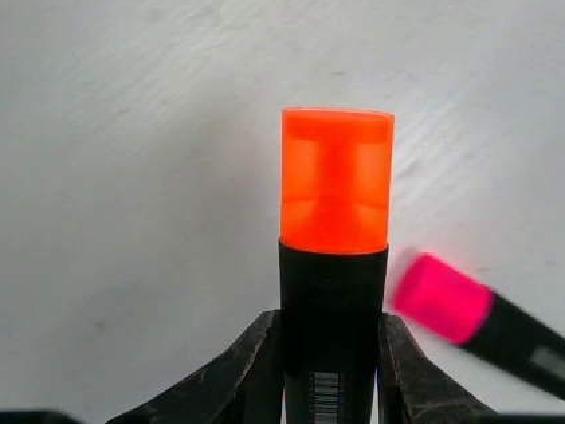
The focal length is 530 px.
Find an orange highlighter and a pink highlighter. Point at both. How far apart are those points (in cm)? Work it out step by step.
Orange highlighter: pixel (337, 152), depth ≈ 11.9 cm
Pink highlighter: pixel (459, 309), depth ≈ 20.2 cm
Difference in the image plane ≈ 6.1 cm
Depth difference = 20.2 - 11.9 = 8.3 cm
Straight-line distance = √(difference in the image plane² + depth difference²) = √(6.1² + 8.3²) = 10.3 cm
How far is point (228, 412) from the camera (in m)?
0.081
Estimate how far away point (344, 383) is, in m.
0.142
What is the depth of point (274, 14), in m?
0.174
